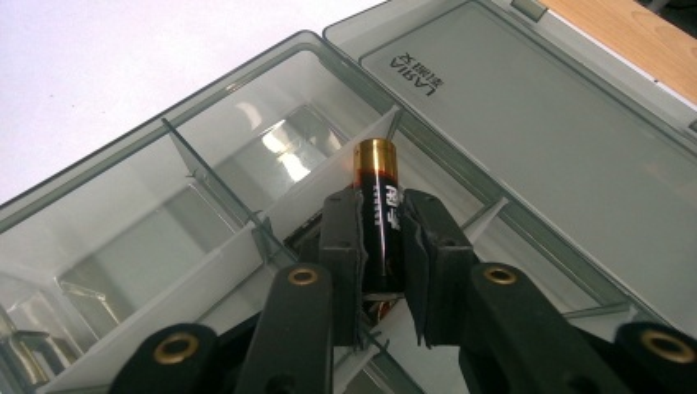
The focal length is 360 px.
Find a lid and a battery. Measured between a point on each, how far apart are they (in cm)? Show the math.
Lid: at (574, 148), depth: about 17.6 cm
Battery: at (375, 184), depth: about 9.2 cm
Difference across the image: about 10.7 cm
Depth difference = 17.6 - 9.2 = 8.4 cm
Total distance = sqrt(difference across the image^2 + depth difference^2) = sqrt(10.7^2 + 8.4^2) = 13.6 cm
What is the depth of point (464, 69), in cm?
18.2
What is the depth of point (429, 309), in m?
0.073
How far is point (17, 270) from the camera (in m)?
0.114
